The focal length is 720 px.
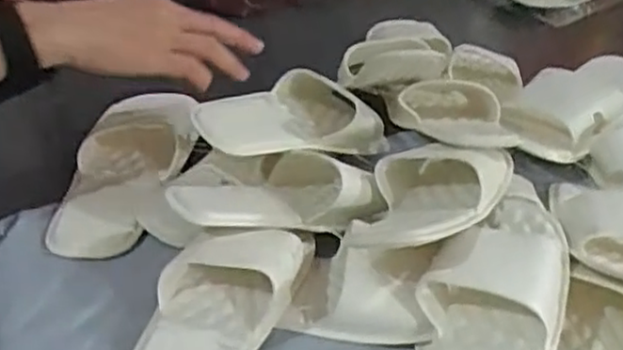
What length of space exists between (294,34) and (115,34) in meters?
0.449

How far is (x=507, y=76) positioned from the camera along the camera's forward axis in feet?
3.041

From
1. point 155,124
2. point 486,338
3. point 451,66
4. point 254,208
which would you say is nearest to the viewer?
point 486,338

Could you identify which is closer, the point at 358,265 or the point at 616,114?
the point at 358,265

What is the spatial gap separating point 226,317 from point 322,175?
18.8cm

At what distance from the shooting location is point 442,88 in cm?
79.8

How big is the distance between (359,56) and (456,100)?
0.127 m

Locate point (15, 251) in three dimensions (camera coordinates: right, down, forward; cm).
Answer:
(-26.0, 6.8, 66.1)

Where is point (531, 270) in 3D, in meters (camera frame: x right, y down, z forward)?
(0.164, 0.071, 0.528)

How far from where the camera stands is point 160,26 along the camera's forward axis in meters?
0.655

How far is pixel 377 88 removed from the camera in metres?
0.758

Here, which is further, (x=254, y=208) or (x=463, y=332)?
(x=254, y=208)

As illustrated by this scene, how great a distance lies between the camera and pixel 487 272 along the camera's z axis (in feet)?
1.715

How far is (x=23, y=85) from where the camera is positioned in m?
0.647

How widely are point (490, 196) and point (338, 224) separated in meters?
0.134

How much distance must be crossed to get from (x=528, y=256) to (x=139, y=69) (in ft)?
1.250

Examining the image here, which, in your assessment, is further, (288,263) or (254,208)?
(254,208)

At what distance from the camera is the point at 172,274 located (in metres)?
0.569

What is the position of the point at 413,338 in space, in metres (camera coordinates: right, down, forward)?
(0.080, 0.127, 0.560)

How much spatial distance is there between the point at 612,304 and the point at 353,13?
0.617m

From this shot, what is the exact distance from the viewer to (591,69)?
0.870 metres

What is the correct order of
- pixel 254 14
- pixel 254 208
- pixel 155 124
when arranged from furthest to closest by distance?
pixel 254 14, pixel 155 124, pixel 254 208

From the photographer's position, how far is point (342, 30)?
106.8cm
